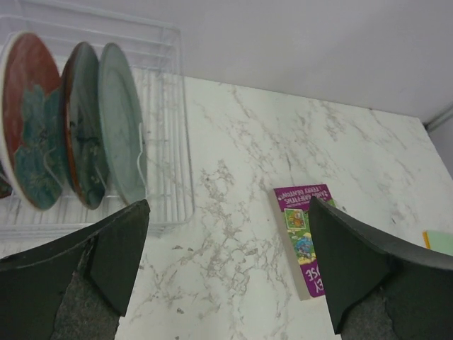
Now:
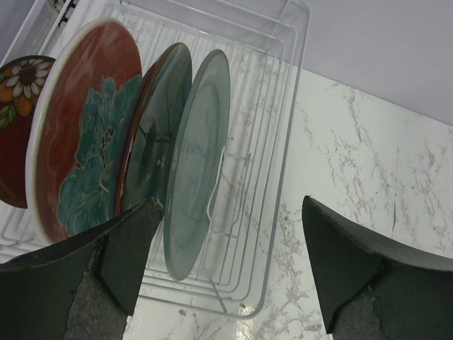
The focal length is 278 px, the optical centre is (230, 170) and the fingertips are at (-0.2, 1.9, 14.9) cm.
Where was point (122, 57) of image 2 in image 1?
[45, 67]
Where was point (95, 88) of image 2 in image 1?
[29, 88]
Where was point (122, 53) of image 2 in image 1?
[44, 63]
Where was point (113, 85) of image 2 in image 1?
[42, 91]
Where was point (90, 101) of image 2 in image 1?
[27, 97]
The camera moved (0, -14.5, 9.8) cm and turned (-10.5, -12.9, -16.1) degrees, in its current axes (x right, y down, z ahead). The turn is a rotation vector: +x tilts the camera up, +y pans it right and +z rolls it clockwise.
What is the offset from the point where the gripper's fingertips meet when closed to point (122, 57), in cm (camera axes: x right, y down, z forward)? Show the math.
Same point in image 1: (45, 67)
Lens distortion: small
Without the rotation = (45, 67) rotated by (10.5, 12.9, 16.1) degrees = (152, -21)
Disparity in y = -21 - 57 = -78 px
Pixels from centre = -21 - 170 = -191 px
Depth = (focal length × move down - pixels from centre × move ahead) / disparity = (278 × (-14.5) - (-191) × 9.8) / (-78) = (-4031 - (-1871.8)) / (-78) = -2159.2 / (-78) = 27.7 cm
Right of the camera = (x - centre x) × depth / focal length = (122 - 230) × 27.7 / 278 = -10.8 cm
Down from the camera = (y - centre y) × depth / focal length = (57 - 170) × 27.7 / 278 = -11.3 cm
Offset = (right, down, depth) - fingertips = (-10.8, -11.3, 27.7) - (-0.2, 1.9, 14.9) = (-10.6, -13.2, 12.8) cm
Would closing now pinch that exact spot? no
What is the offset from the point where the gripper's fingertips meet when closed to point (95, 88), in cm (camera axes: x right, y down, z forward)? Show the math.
Same point in image 1: (29, 88)
Lens distortion: small
Without the rotation = (29, 88) rotated by (10.5, 12.9, 16.1) degrees = (134, -1)
Disparity in y = -1 - 88 = -89 px
Pixels from centre = -1 - 170 = -171 px
Depth = (focal length × move down - pixels from centre × move ahead) / disparity = (278 × (-14.5) - (-171) × 9.8) / (-89) = (-4031 - (-1675.8)) / (-89) = -2355.2 / (-89) = 26.5 cm
Right of the camera = (x - centre x) × depth / focal length = (95 - 230) × 26.5 / 278 = -12.9 cm
Down from the camera = (y - centre y) × depth / focal length = (88 - 170) × 26.5 / 278 = -7.8 cm
Offset = (right, down, depth) - fingertips = (-12.9, -7.8, 26.5) - (-0.2, 1.9, 14.9) = (-12.7, -9.7, 11.6) cm
Would closing now pinch that exact spot? no
